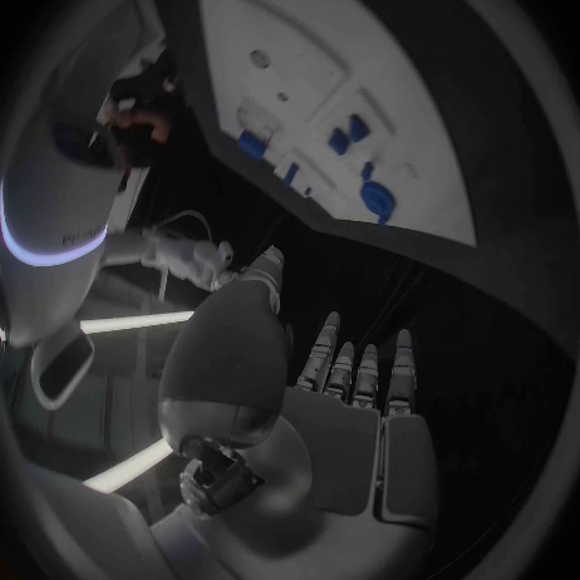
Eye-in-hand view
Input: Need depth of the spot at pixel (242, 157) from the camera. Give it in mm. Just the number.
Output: 493
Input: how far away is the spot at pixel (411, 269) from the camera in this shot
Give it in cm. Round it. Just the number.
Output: 65
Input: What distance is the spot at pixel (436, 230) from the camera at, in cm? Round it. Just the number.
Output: 20
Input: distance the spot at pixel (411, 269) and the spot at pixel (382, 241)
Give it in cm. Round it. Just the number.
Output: 39
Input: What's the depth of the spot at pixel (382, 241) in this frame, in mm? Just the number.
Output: 403
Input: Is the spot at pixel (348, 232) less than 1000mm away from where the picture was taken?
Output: yes
